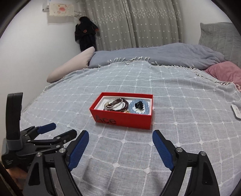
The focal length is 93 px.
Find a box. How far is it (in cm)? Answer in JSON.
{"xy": [124, 118], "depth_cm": 24.3}
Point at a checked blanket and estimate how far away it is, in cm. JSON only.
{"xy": [180, 105], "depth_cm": 28.7}
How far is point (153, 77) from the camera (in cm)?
48.7
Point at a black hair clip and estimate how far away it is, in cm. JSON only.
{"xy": [138, 104], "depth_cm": 26.1}
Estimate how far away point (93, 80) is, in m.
0.603
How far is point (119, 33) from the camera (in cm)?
173.0
